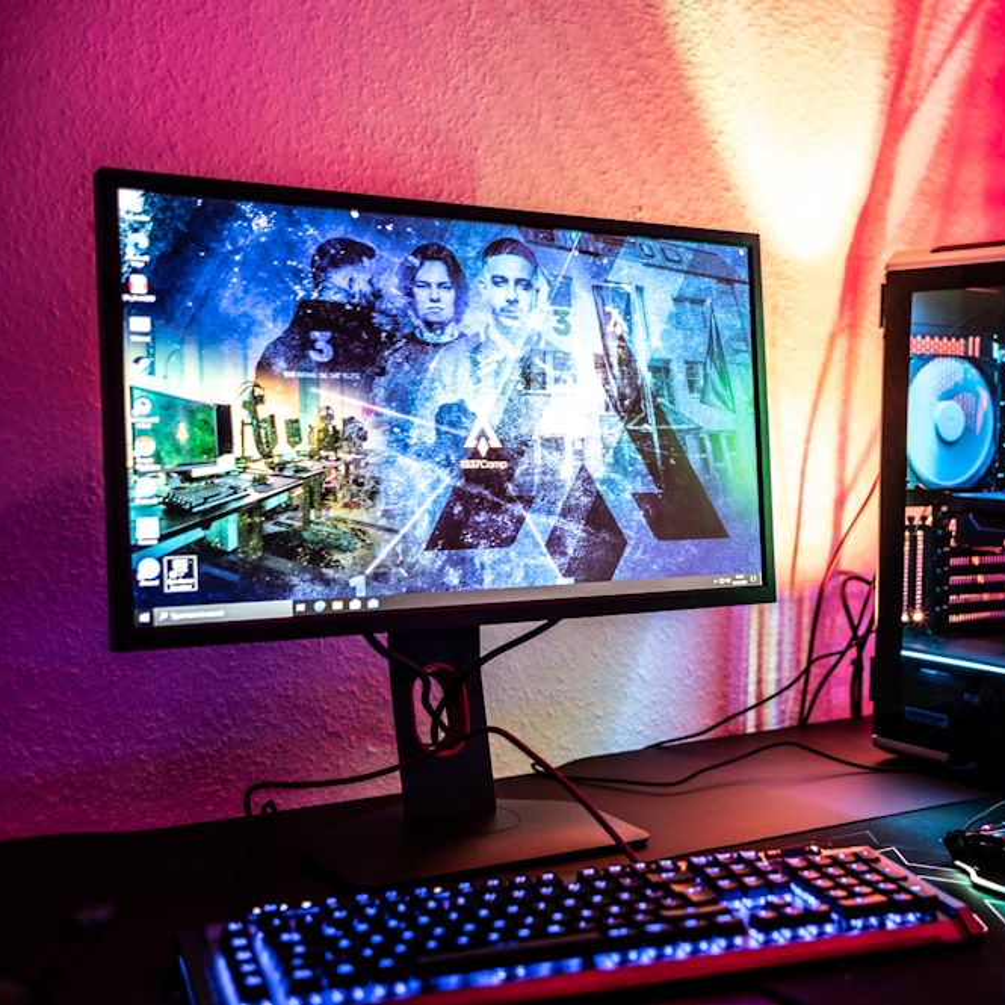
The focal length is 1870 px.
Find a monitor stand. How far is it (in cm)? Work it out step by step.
Location: (452, 789)
Opposite edges: (389, 635), (491, 868)
Size in the image = √((491 - 389)² + (868 - 635)²) = 254 px
Real size ≈ 20.7 cm
Distance = focal length × real size / size in the image = 1870 × 20.7 / 254 = 152.4 cm
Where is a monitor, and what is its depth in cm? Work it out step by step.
Location: (422, 446)
Opposite edges: (108, 367), (766, 537)
Size in the image = √((766 - 108)² + (537 - 367)²) = 680 px
Real size ≈ 54.2 cm
Distance = focal length × real size / size in the image = 1870 × 54.2 / 680 = 149.1 cm
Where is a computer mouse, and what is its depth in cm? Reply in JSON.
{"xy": [1002, 856], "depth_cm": 141.7}
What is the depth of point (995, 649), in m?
1.76
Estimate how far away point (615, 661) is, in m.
1.82
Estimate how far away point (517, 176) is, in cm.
174.1
